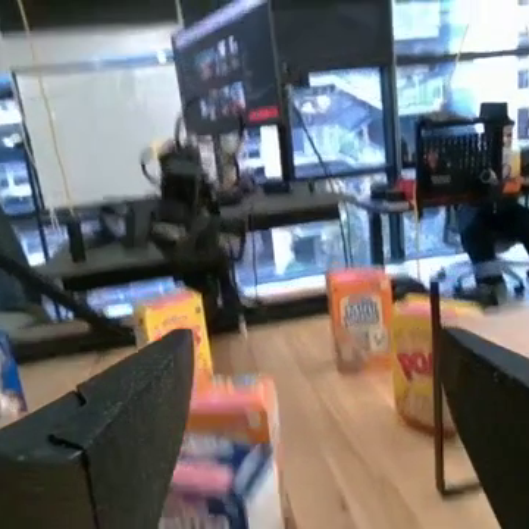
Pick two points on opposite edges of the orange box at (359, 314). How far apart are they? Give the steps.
Physical size ≈ 12.7 cm
Opposite edges: (359, 269), (359, 369)
Size in pixels = 369 − 269 = 100 px
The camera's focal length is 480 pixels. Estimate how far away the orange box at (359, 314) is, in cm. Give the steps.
Depth = focal length × physical size / size in pixels = 480 × 12.7 / 100 = 61.0 cm
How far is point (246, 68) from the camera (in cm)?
129.8
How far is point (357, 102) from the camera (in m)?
3.55
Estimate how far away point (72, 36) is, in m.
3.06
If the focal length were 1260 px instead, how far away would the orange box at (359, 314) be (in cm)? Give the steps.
Depth = focal length × physical size / size in pixels = 1260 × 12.7 / 100 = 160.0 cm
